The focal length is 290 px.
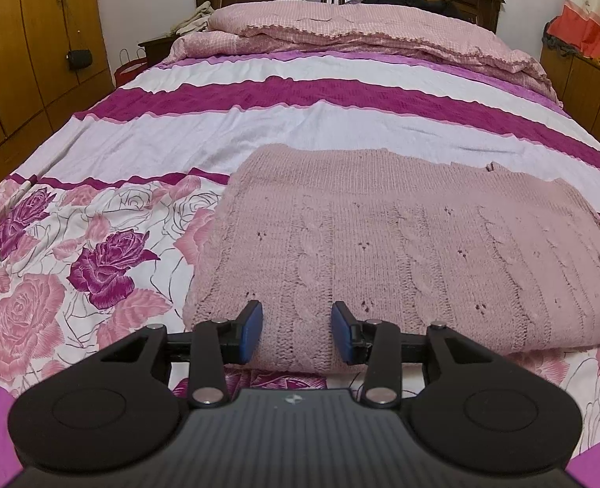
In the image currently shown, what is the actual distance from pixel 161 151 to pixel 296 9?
1.158m

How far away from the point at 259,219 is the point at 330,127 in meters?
0.207

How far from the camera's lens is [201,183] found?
0.283 m

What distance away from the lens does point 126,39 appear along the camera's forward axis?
1.624 meters

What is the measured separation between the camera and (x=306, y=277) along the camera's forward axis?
0.191m

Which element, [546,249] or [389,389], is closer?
[389,389]

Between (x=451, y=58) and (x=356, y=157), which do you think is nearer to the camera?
(x=356, y=157)

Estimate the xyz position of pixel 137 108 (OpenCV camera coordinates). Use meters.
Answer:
(-0.329, -0.274, 0.483)

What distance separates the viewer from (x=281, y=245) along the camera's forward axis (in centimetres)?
21.3

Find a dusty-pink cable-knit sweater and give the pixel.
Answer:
(394, 237)

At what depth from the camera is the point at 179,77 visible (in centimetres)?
64.8

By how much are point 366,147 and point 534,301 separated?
25.7cm

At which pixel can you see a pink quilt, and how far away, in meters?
(355, 37), 0.801 meters

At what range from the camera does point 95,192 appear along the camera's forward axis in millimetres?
289

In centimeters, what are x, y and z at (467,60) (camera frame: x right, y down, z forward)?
(63.9, -69.3, 81.6)

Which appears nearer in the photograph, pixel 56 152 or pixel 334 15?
pixel 56 152

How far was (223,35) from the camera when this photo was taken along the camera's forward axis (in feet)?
2.742

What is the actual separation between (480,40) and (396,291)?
142.7cm

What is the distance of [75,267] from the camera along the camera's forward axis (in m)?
0.212

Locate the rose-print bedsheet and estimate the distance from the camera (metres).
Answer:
(80,237), 0.239 metres
